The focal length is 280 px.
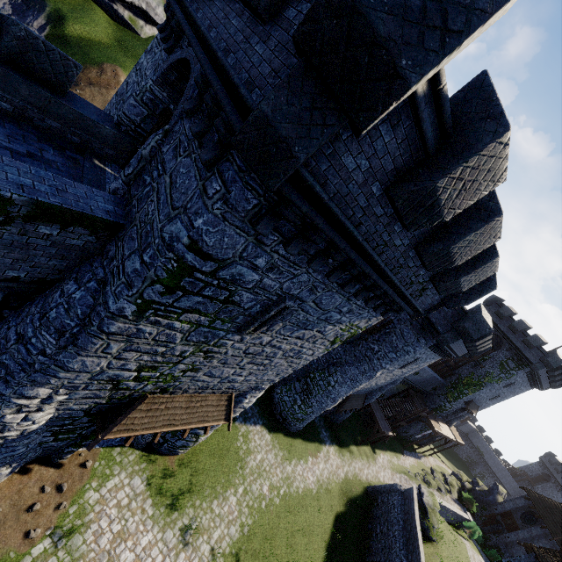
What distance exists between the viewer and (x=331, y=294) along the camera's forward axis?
8508 millimetres

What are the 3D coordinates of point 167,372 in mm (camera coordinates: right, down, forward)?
(-3601, 2906, 8898)

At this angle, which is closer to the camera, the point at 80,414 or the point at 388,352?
the point at 80,414

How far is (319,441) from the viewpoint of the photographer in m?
26.2

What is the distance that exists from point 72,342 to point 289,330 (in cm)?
595

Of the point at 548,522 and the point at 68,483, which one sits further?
the point at 548,522

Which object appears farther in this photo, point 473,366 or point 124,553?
point 473,366

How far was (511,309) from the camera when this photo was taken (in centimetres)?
4000

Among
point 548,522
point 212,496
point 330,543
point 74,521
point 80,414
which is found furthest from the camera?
point 548,522

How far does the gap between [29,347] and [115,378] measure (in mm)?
2290

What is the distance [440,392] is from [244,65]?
48278 millimetres

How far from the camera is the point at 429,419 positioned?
37.4 m

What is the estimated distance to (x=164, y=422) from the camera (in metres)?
10.5

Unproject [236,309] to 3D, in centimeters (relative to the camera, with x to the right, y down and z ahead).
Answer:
(-116, 74, 733)

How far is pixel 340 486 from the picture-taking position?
24.6 m

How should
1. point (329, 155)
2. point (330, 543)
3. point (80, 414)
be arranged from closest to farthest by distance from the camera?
point (329, 155) < point (80, 414) < point (330, 543)

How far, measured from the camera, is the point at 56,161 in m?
7.38

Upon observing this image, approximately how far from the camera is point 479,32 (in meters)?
2.87

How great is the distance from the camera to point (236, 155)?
4664mm

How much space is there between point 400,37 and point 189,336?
7218 millimetres

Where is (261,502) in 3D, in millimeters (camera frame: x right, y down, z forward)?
(-1234, 13846, 17547)

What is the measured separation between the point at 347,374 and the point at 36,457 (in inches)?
731

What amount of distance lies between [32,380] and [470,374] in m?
48.1
